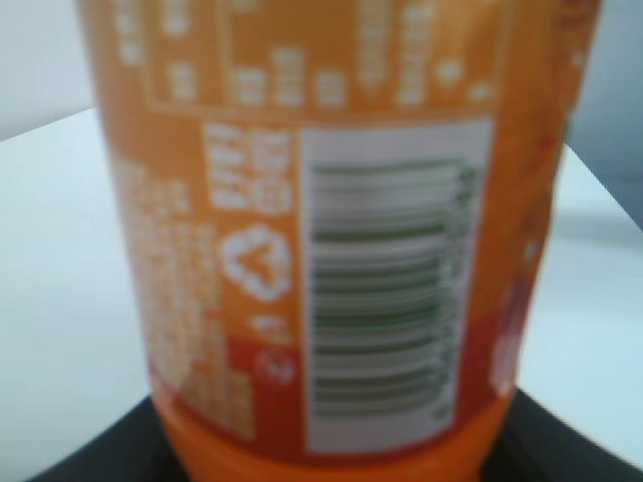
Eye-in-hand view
Could you check which is nearer to the camera, the surface at 559,225 or the surface at 15,425? -> surface at 15,425
For the surface at 118,313 and the surface at 17,396, which is farther from the camera? -> surface at 118,313
Can you tell how far the surface at 72,100 is from the camera in cm? Number only. -> 57.3
What's the camera depth reading for the surface at 557,240 in cm? Number only. -> 31.9
From where this photo was taken, how far away is the surface at 623,170 in cm? Number only. -> 54.1
